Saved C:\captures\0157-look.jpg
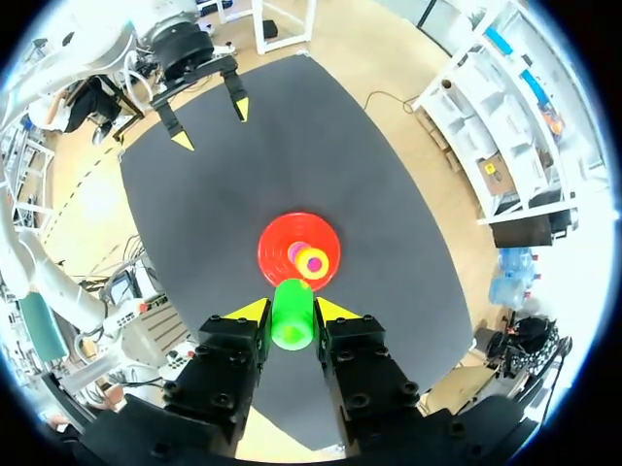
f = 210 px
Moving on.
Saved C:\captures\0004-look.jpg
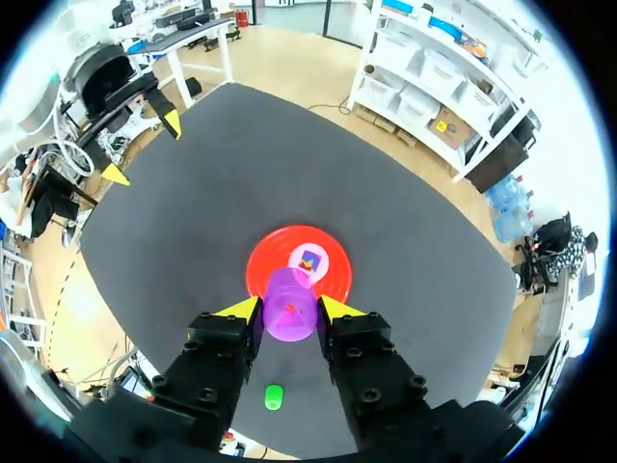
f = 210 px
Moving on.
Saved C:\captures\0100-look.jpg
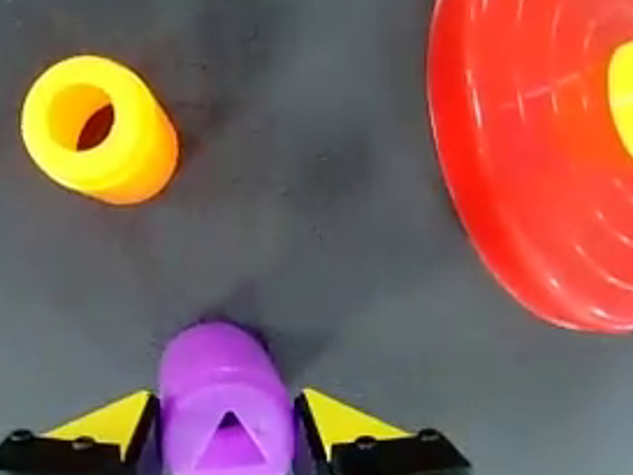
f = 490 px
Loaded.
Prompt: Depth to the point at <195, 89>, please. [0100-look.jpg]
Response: 13.9cm

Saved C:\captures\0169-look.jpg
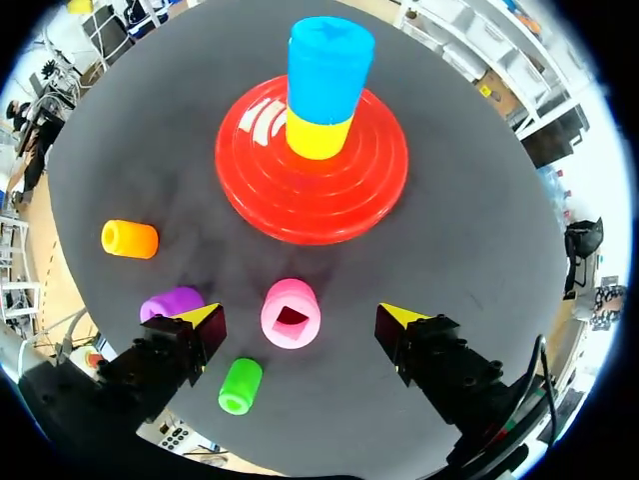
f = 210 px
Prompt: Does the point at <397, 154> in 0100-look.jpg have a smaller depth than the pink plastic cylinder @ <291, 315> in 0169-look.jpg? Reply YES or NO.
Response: NO

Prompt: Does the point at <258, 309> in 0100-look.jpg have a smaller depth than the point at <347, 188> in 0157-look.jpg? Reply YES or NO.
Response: YES

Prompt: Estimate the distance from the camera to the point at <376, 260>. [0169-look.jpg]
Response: 17.1cm

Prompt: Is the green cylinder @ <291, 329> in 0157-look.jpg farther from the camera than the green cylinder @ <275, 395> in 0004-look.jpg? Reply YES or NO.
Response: NO

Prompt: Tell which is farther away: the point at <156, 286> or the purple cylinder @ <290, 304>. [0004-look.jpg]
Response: The point at <156, 286>

